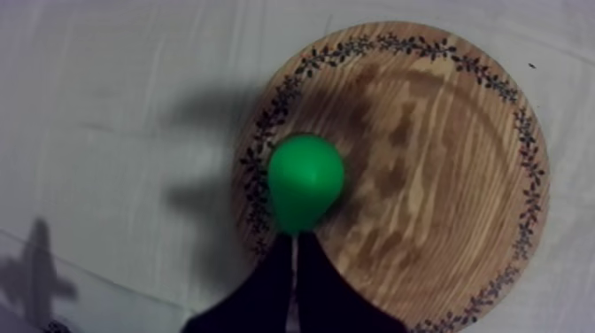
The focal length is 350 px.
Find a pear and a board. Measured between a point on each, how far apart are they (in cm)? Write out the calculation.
Pear: at (305, 180), depth: about 25.4 cm
Board: at (435, 159), depth: about 30.0 cm
Difference across the image: about 11.9 cm
Depth difference = 30.0 - 25.4 = 4.6 cm
Distance = sqrt(difference across the image^2 + depth difference^2) = sqrt(11.9^2 + 4.6^2) = 12.8 cm
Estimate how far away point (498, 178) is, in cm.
29.4
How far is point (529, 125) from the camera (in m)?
0.286
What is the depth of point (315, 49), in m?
0.302
